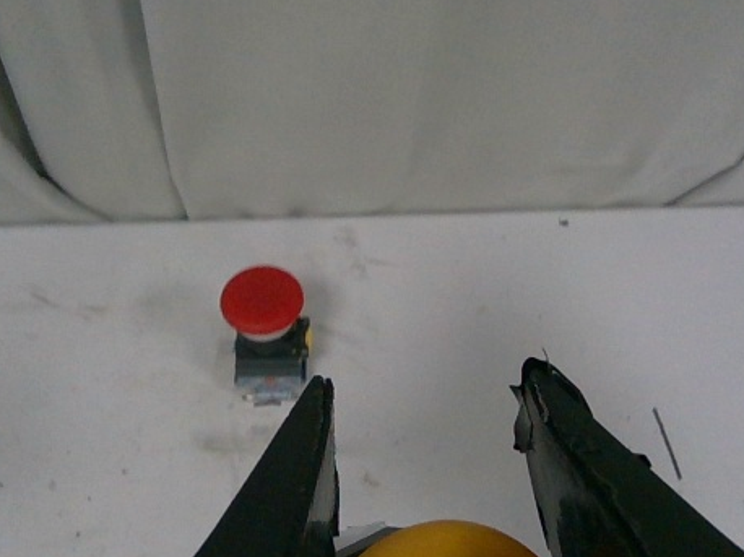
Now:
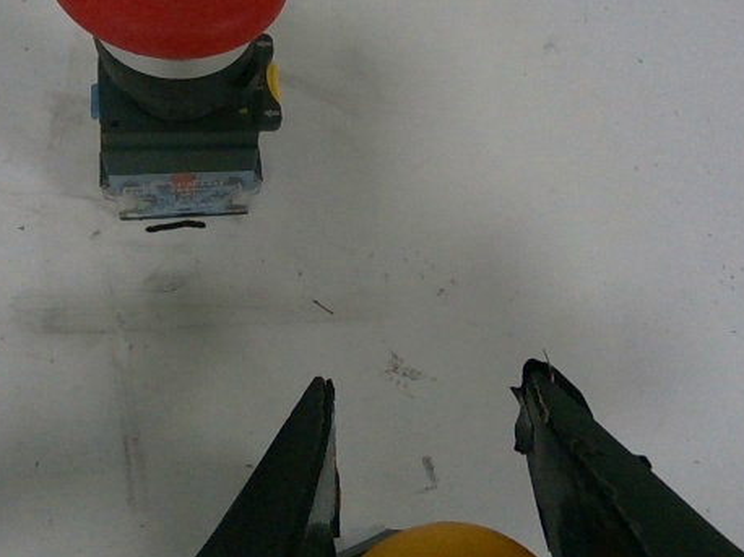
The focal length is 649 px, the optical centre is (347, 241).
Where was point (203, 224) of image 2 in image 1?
[280, 403]
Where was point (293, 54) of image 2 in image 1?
[335, 319]
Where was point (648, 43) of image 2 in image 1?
[549, 305]
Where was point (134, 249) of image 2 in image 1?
[247, 413]
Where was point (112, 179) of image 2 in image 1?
[239, 379]
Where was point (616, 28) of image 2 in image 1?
[528, 297]
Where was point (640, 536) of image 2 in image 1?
on the gripper
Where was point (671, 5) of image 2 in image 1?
[569, 282]
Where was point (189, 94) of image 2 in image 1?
[267, 345]
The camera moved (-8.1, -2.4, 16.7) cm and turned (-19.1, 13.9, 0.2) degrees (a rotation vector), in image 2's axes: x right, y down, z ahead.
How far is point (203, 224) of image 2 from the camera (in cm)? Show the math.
In image 1: (280, 403)
Lens distortion: small
With the camera's turn undone = (280, 403) rotated by (19.1, -13.9, -0.2) degrees = (116, 186)
Disparity in x = 116 - 203 = -87 px
Pixels from centre = 116 - 347 = -231 px
Depth = (focal length · move right - pixels from centre · move ahead) / disparity = (649 · (-8.1) - (-231) · 16.7) / (-87) = (-5256.9 - (-3857.7)) / (-87) = -1399.2 / (-87) = 16.1 cm
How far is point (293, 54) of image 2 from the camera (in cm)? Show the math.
In image 1: (335, 319)
Lens distortion: small
With the camera's turn undone = (335, 319) rotated by (19.1, -13.9, -0.2) degrees = (170, 98)
Disparity in x = 170 - 293 = -123 px
Pixels from centre = 170 - 347 = -177 px
Depth = (focal length · move right - pixels from centre · move ahead) / disparity = (649 · (-8.1) - (-177) · 16.7) / (-123) = (-5256.9 - (-2955.9)) / (-123) = -2301 / (-123) = 18.7 cm
